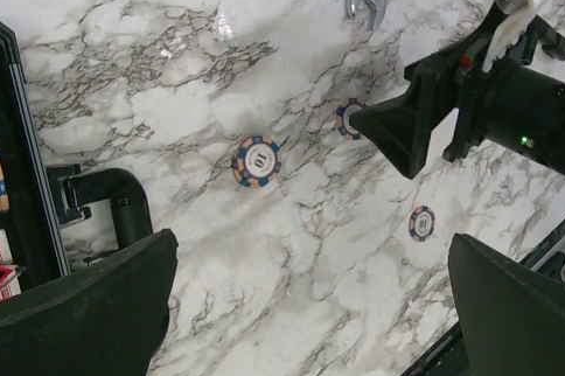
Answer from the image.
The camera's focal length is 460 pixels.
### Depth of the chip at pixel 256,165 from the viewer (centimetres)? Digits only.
37.4

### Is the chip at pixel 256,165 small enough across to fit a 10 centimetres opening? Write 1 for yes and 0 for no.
1

